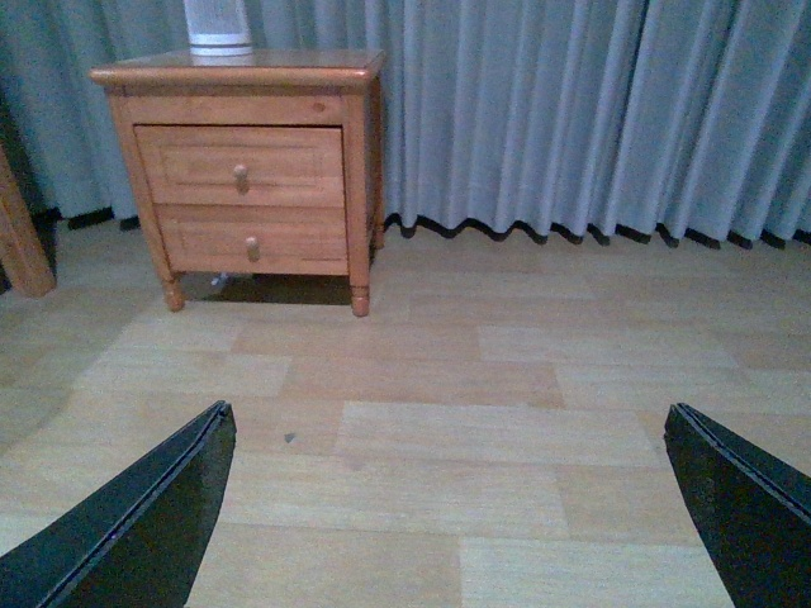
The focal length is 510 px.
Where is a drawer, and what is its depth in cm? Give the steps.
Position in the image: (198, 165)
Endpoints: (144, 164), (343, 168)
Apparent size = √((343 - 144)² + (168 - 164)²) = 199 px
Physical size ≈ 36.8 cm
Depth = focal length × physical size / apparent size = 510 × 36.8 / 199 = 94.3 cm
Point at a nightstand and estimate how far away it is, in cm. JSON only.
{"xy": [255, 151], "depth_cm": 89.2}
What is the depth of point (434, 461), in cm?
77.7
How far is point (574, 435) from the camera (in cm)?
83.1
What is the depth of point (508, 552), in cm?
63.8
